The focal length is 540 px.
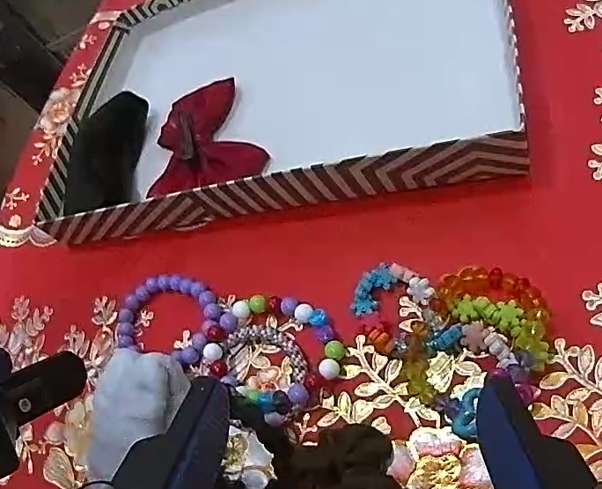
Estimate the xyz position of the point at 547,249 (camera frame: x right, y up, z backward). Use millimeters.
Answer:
(113, -2, -231)

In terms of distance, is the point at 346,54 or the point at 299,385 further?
the point at 346,54

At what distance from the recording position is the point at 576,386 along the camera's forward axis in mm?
200

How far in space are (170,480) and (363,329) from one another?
0.178m

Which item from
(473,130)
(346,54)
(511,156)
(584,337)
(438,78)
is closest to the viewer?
(584,337)

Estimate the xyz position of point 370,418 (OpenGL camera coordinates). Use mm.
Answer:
(31, -78, -234)

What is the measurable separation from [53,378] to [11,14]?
1.240 metres

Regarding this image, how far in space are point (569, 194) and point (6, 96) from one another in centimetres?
138.6

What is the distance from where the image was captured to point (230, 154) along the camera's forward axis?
330 mm

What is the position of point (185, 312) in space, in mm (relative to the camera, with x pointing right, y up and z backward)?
(-67, -39, -307)

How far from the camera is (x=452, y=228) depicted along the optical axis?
25.8 centimetres

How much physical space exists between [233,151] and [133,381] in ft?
0.499

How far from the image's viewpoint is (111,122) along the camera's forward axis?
371 millimetres

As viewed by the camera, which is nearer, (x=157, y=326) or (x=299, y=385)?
(x=299, y=385)

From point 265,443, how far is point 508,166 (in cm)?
17.2

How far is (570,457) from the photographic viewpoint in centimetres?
8.2

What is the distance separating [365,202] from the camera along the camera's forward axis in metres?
0.287

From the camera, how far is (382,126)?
0.993 ft

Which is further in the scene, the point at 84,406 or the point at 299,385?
the point at 84,406

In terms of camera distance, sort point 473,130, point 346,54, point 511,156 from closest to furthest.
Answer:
1. point 511,156
2. point 473,130
3. point 346,54

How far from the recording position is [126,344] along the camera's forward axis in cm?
30.7

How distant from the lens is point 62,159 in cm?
38.9

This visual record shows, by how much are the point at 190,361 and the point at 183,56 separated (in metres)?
0.265
